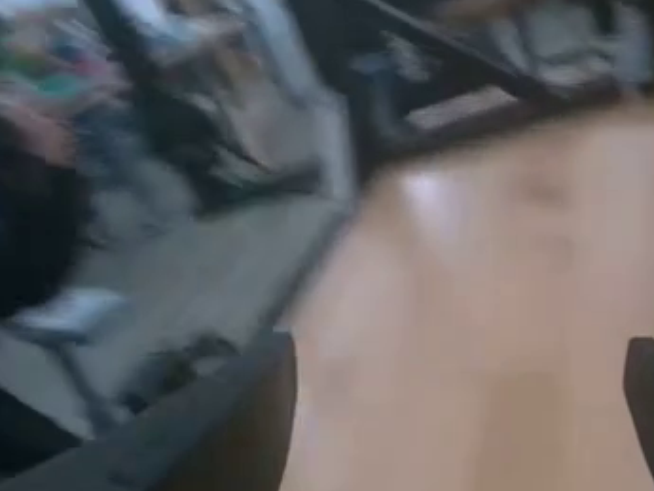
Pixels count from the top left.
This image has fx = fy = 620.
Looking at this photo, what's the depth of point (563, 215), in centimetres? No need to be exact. 47 cm from the camera.
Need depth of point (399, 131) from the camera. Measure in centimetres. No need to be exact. Roughly 76 cm.
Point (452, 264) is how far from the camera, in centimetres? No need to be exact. It's about 48 cm away.
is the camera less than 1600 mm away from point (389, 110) yes
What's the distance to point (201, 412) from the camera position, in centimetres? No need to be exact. Roughly 8 cm.
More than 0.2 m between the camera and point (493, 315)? yes
